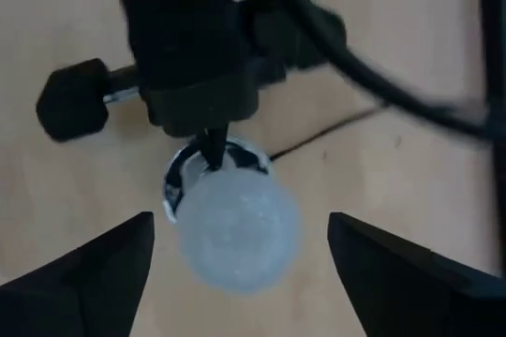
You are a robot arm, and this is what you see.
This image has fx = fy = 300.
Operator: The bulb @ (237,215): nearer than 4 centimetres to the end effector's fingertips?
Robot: Yes.
